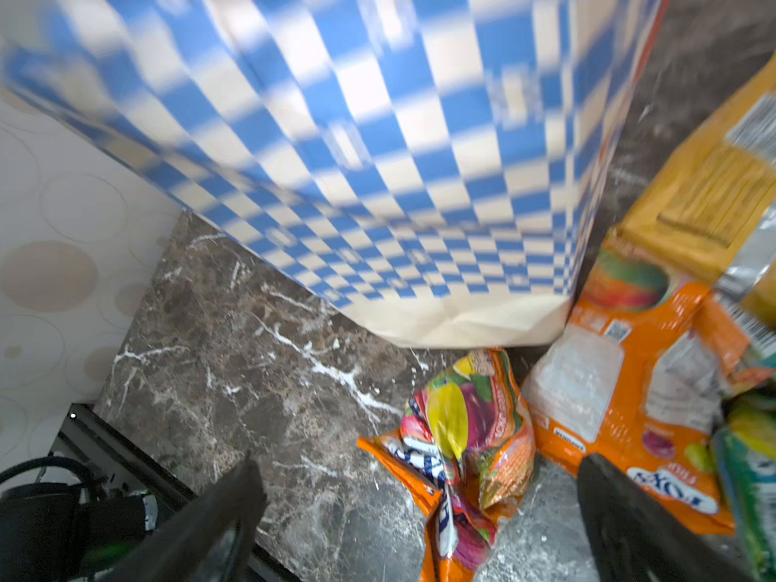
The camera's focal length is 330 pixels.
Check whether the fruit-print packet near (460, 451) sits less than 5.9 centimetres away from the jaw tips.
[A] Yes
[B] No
[B] No
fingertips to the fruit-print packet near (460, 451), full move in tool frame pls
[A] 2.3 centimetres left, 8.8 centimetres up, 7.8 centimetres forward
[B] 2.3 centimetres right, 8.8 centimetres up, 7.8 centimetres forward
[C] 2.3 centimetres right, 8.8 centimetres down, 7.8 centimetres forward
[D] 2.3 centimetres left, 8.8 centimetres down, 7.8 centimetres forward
[C] 2.3 centimetres right, 8.8 centimetres down, 7.8 centimetres forward
